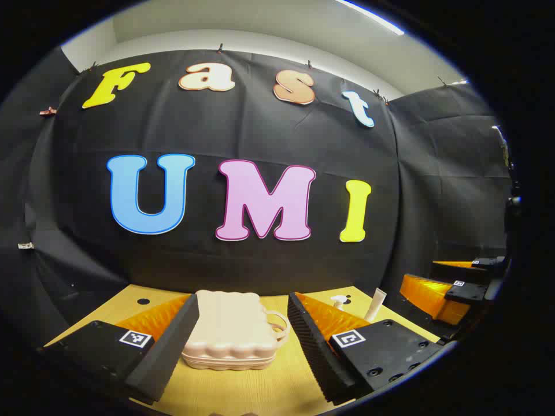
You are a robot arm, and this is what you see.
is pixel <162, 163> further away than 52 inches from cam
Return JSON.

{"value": false}

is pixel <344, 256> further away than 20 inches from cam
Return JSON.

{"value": true}

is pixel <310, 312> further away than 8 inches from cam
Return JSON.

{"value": false}

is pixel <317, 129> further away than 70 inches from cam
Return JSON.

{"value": false}

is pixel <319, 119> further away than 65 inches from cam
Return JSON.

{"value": false}

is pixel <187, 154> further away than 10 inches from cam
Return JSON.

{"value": true}

